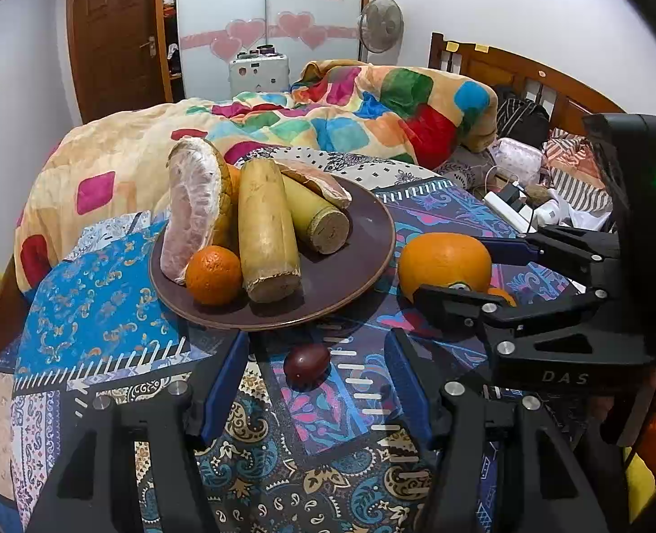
how far is the spot at column 192, row 354 from the round brown plate at column 362, row 261 in real life
(A) 3.2 centimetres
(B) 6.4 centimetres
(C) 12.7 centimetres
=> C
how far is the spot at column 551, row 189 from the patterned tablecloth at column 91, row 297 in real life
(A) 99.3 centimetres
(B) 367.4 centimetres
(C) 51.6 centimetres
(D) 191.0 centimetres
=> A
how far is the spot at column 329, row 161 from the spot at column 363, row 252 in real life
(A) 14.7 centimetres
(B) 9.3 centimetres
(C) 23.1 centimetres
=> C
how far is the spot at column 542, row 168 from the spot at column 221, row 211 in real life
(A) 100.6 centimetres
(B) 147.9 centimetres
(C) 217.5 centimetres
(D) 319.9 centimetres
=> A
Tell me the distance from the viewpoint to the patterned tablecloth at column 91, row 297.
(A) 17.4 centimetres
(B) 30.6 centimetres
=> A
If I'm looking through this camera, how far away is the round brown plate at column 362, row 261?
(A) 1.9 centimetres
(B) 19.0 centimetres
(C) 4.1 centimetres
(D) 8.8 centimetres
=> B
